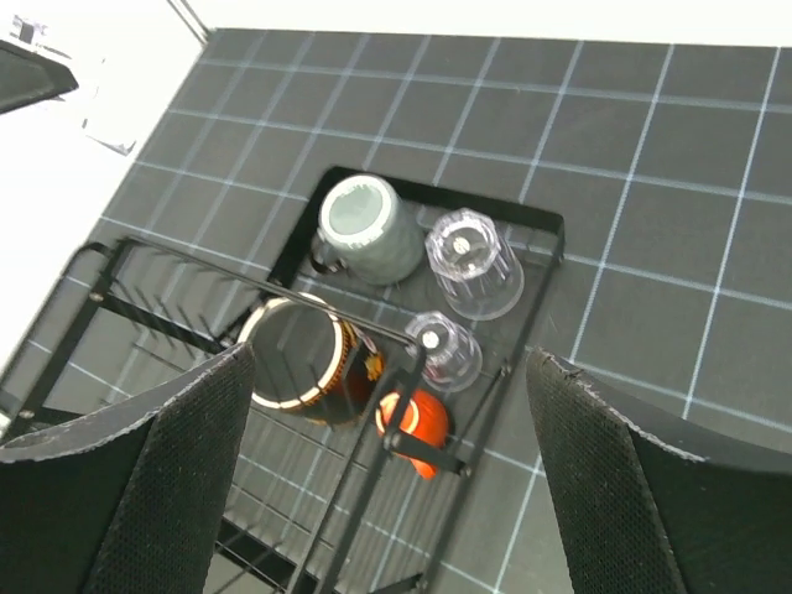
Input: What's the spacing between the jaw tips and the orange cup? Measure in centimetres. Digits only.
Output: 28.9
